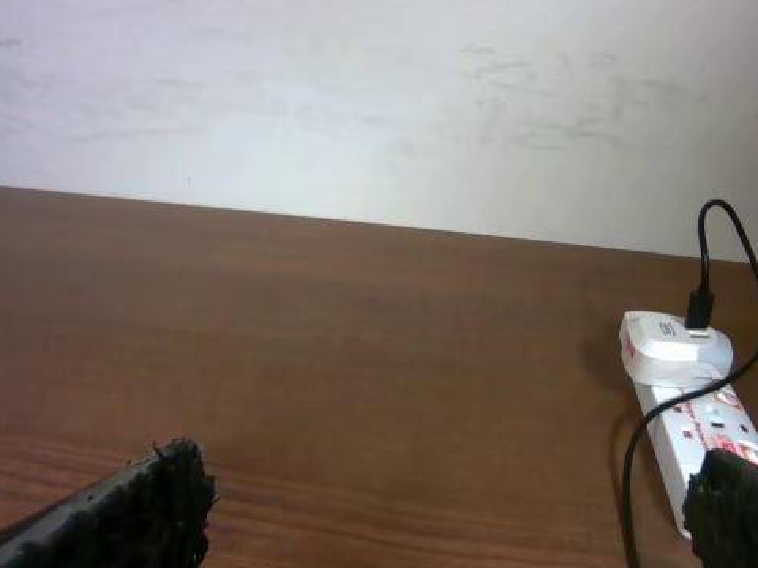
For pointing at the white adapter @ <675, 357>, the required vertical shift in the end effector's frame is down.
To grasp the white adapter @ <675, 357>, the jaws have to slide right.
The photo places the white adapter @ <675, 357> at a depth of 34.6 centimeters.
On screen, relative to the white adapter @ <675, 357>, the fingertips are lower.
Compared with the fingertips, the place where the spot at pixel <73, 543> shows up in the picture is lower.
